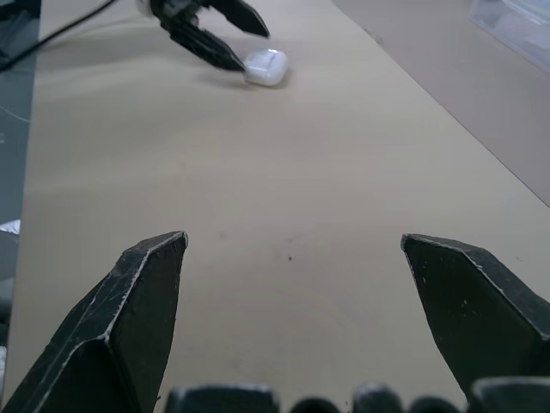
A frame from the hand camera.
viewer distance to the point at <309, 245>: 22 centimeters
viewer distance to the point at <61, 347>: 6 centimeters
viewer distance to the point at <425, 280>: 9 centimeters
